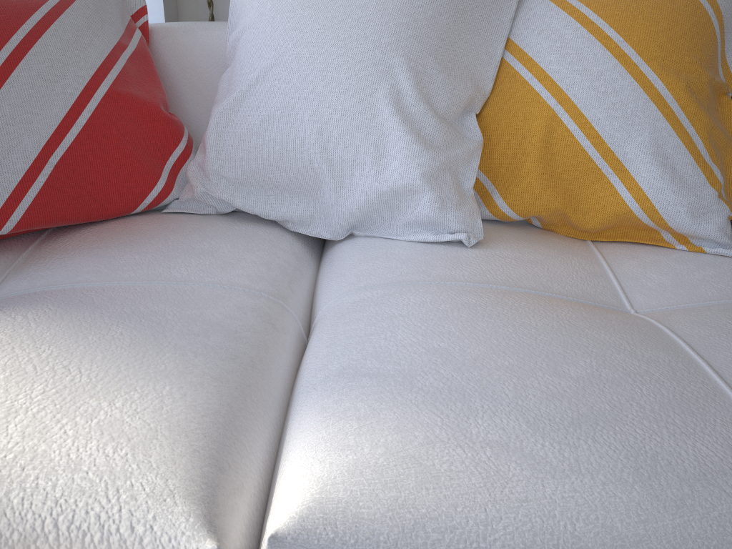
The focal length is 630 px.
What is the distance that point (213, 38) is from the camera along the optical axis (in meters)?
1.19

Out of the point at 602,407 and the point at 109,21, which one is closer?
the point at 602,407

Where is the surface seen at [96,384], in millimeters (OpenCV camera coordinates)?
(-238, 97, 559)

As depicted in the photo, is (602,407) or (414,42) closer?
(602,407)

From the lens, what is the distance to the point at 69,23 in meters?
0.97

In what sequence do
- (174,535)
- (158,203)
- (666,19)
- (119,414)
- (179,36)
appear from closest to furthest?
(174,535) < (119,414) < (666,19) < (158,203) < (179,36)

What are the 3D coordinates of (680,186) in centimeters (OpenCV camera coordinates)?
(44, -12, 89)

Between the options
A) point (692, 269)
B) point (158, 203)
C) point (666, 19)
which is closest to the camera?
point (692, 269)

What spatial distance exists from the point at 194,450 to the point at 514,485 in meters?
0.25

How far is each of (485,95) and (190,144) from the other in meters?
0.50

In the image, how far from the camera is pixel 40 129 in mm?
896

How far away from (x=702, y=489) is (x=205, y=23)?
115cm

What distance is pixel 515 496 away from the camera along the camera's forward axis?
462 millimetres

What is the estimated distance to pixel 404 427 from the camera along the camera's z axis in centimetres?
51

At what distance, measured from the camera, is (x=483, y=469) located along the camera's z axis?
478mm

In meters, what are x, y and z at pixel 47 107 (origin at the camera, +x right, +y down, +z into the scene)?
(-0.45, -0.24, 0.90)

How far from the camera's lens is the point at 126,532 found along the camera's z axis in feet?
1.45

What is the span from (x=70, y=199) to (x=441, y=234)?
55 centimetres

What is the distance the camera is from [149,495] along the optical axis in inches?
18.1

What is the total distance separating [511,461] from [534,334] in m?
0.20

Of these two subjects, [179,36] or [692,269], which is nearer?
[692,269]

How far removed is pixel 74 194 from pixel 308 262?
1.18ft

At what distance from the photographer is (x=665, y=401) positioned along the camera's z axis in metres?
0.56
